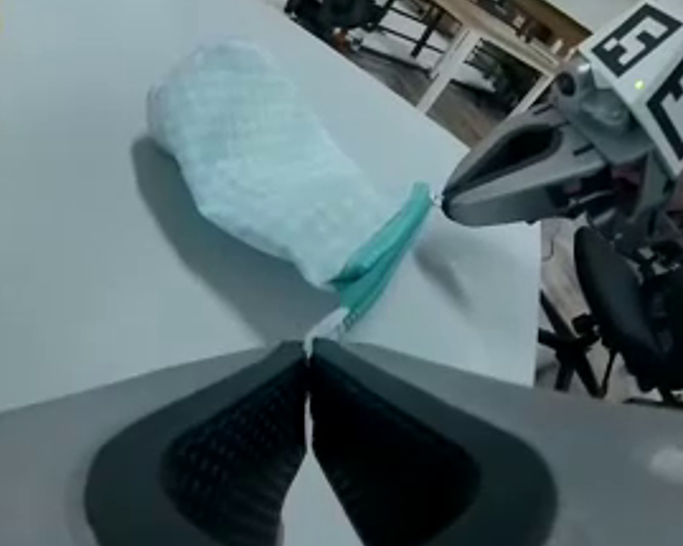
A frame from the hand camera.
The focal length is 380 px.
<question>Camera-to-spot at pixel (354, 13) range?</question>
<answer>About 1626 millimeters</answer>
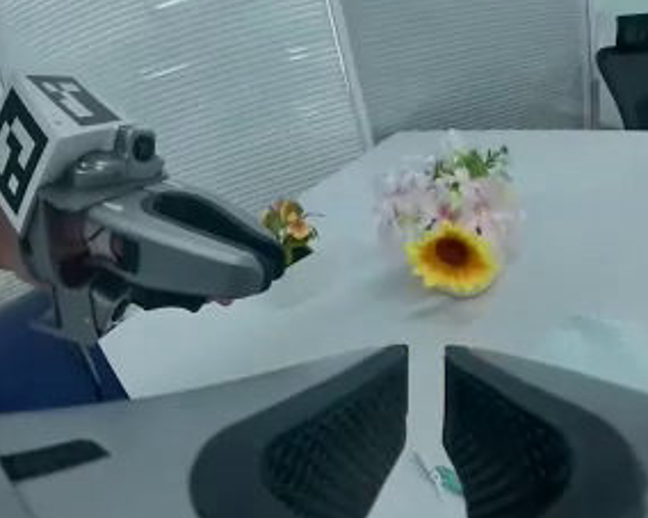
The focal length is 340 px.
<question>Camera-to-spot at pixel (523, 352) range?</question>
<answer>About 329 millimeters</answer>
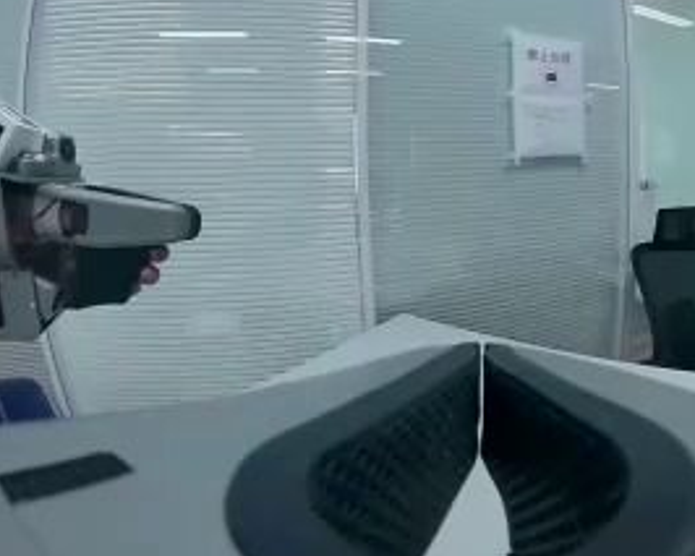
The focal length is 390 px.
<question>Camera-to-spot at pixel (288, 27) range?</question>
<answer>About 1058 millimeters</answer>
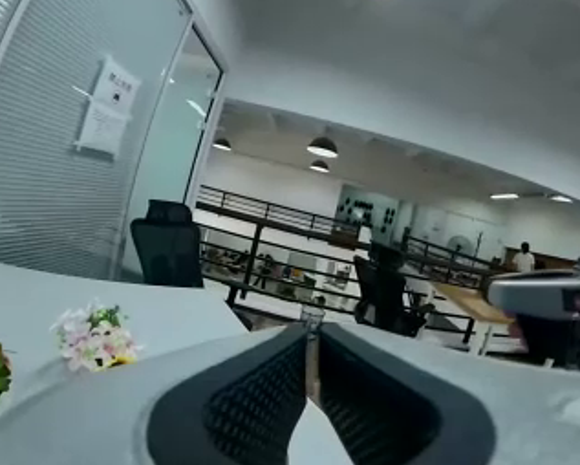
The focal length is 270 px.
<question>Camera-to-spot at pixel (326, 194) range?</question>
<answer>About 4111 millimeters</answer>
